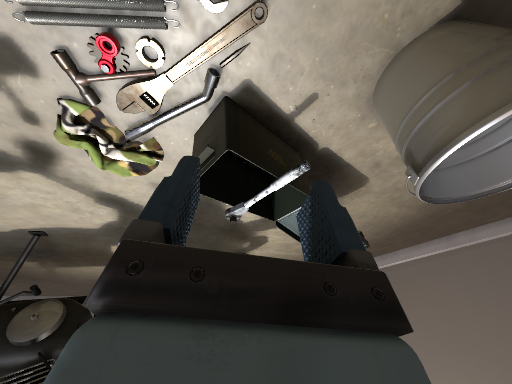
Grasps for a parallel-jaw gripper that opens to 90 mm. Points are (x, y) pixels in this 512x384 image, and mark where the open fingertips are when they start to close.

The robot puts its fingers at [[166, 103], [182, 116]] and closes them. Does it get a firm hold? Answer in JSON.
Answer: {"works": true}

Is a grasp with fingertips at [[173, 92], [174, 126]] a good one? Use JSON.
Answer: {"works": true}

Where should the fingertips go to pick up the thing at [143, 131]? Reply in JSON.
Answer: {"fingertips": [[167, 102], [182, 117]]}

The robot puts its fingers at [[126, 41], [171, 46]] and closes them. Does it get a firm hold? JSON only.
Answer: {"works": true}

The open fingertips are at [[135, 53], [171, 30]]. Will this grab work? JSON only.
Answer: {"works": false, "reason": "blocked"}

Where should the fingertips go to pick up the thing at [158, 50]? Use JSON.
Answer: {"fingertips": [[130, 47], [170, 55]]}

